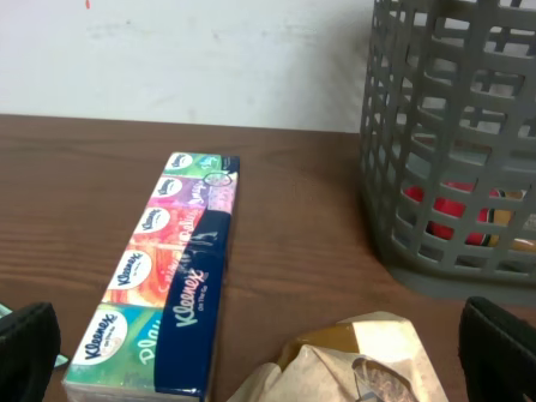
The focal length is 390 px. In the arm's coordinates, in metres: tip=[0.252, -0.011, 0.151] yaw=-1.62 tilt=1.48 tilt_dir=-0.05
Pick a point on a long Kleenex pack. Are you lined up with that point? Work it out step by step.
Long Kleenex pack: pixel (142, 359)
Spot straight below the gripper: below the picture
Gap right in the picture ≈ -0.046 m
Gap up in the picture ≈ 0.067 m
Picture right, in the arm's axes = (cos(yaw), sin(yaw)) = (cos(-1.62), sin(-1.62)) = (-0.049, -0.999)
Picture up, in the arm's axes = (-sin(yaw), cos(yaw)) = (0.999, -0.049)
Move = gap right · picture right + gap up · picture up = -0.046 · (-0.049, -0.999) + 0.067 · (0.999, -0.049) = (0.069, 0.043) m
New position = tip + move = (0.252, -0.011) + (0.069, 0.043) = (0.321, 0.032) m
Length of the move = √(0.069² + 0.043²) = 0.081 m
Lined up (within 0.02 m)? 0.081 ≥ 0.02, so no
